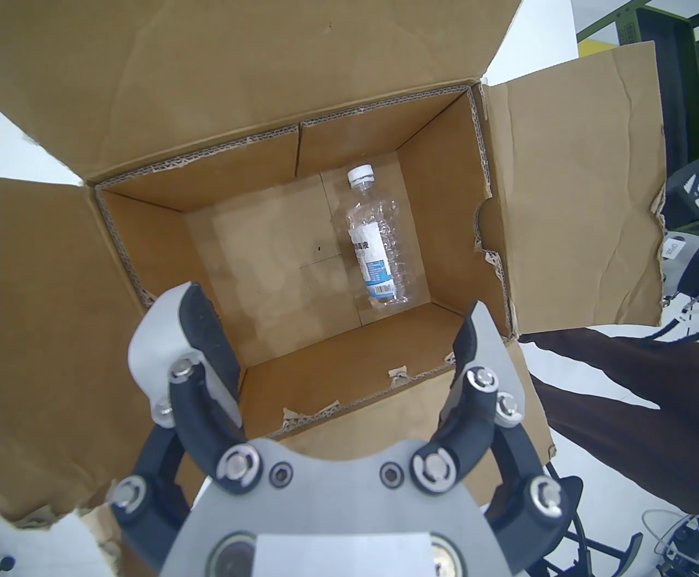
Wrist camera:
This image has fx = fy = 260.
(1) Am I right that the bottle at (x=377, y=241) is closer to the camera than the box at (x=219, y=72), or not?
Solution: nope
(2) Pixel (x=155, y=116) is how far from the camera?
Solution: From the lens, pixel (x=155, y=116) is about 14.5 centimetres away.
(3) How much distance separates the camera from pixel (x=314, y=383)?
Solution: From the look of it, pixel (x=314, y=383) is 27.8 centimetres from the camera.
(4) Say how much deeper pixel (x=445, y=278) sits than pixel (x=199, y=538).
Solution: Behind pixel (x=199, y=538), at a greater camera distance, sits pixel (x=445, y=278), by 29.3 centimetres.
